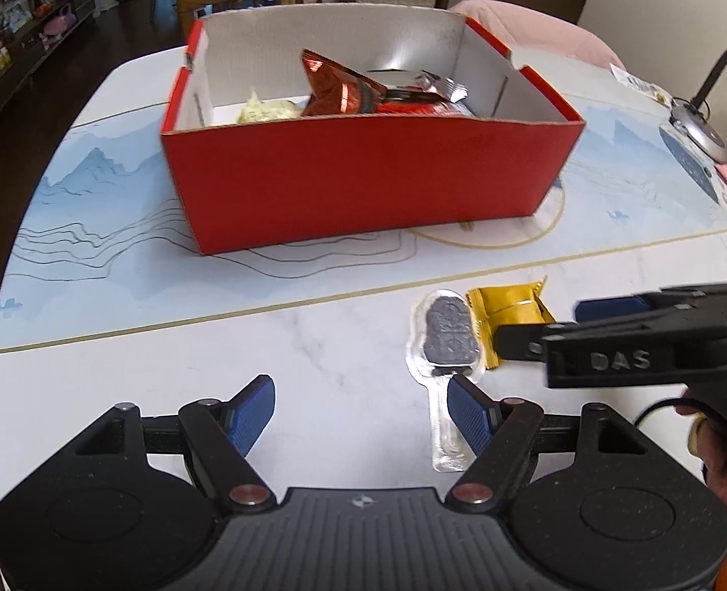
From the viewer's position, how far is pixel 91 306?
22.3 centimetres

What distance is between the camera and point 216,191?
20.3 centimetres

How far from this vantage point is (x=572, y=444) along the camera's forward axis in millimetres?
85

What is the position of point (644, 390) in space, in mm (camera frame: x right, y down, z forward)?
(222, 76, 233)

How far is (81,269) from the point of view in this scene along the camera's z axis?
9.31 inches

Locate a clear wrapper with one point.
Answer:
[449,338]

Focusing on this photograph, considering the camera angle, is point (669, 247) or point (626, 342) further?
point (669, 247)

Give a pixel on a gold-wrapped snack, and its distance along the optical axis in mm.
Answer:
(510, 310), 235 mm

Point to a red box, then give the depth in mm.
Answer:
[366,186], 232 mm

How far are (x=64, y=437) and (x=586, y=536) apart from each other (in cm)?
26.6

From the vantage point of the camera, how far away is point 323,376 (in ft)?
0.725

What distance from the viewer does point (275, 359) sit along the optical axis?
22.3 centimetres

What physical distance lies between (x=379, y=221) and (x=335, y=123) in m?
0.099

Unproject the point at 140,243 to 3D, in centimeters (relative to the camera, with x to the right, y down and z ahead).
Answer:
(-17.1, -4.0, 25.4)

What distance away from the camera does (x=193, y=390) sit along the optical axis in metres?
0.206

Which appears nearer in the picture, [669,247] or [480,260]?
[480,260]

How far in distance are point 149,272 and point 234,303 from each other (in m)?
0.073

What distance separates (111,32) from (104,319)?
3653 millimetres

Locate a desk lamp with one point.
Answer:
[696,120]

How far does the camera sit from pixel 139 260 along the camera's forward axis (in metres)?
0.247

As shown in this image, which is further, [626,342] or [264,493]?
[626,342]
